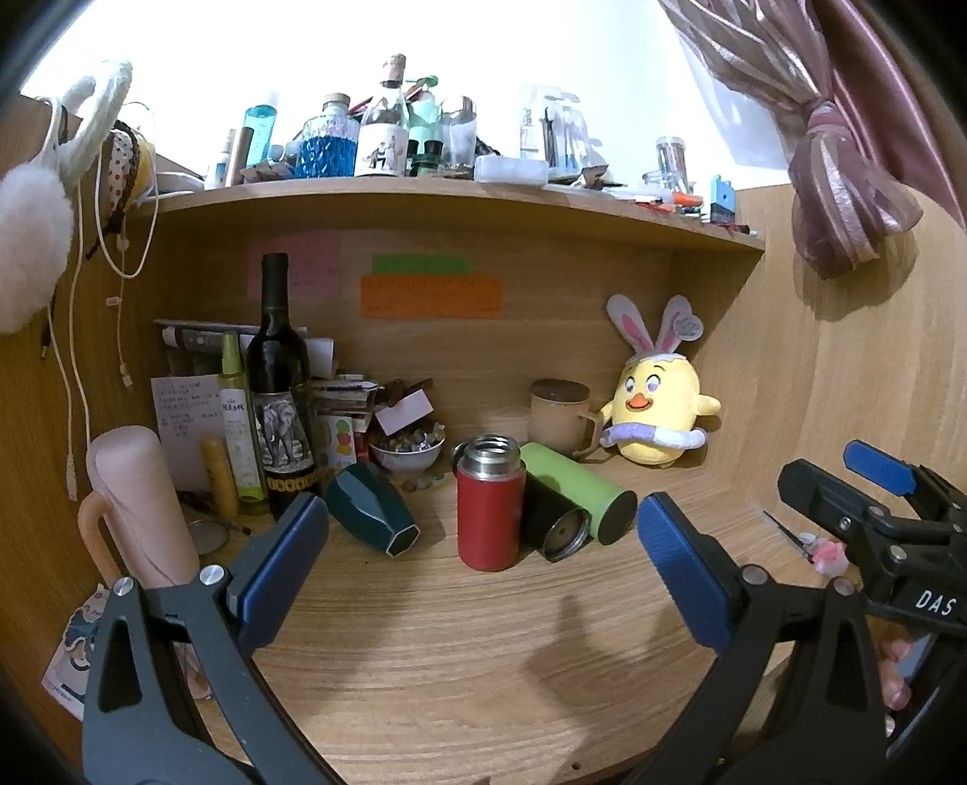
Q: Estimate the offset from the camera to the black tumbler in cm, expressed along x right, y down, z forward.
A: (6.0, 12.1, 33.2)
Q: Camera-frame coordinates of the upright red steel-mouthed flask cup (x right, y down, z forward), in cm?
A: (0.4, 9.5, 30.7)
